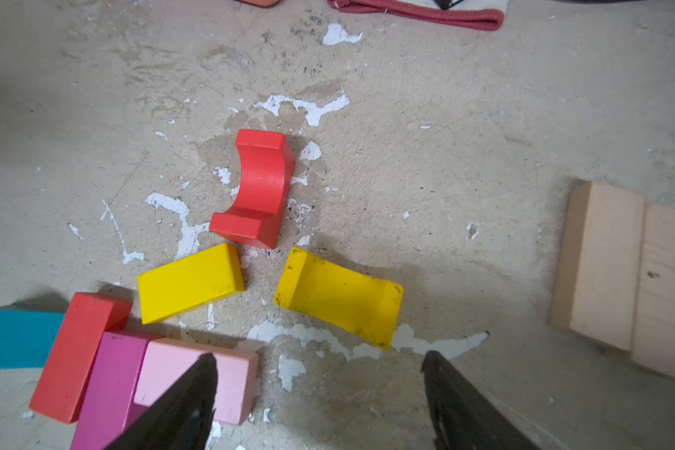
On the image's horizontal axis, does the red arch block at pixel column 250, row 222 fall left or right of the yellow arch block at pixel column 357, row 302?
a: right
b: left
b
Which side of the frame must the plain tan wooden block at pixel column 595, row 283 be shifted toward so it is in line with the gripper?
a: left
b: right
a
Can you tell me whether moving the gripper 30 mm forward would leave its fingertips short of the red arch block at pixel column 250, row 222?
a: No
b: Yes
b
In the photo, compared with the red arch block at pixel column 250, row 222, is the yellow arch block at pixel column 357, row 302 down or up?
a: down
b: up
a
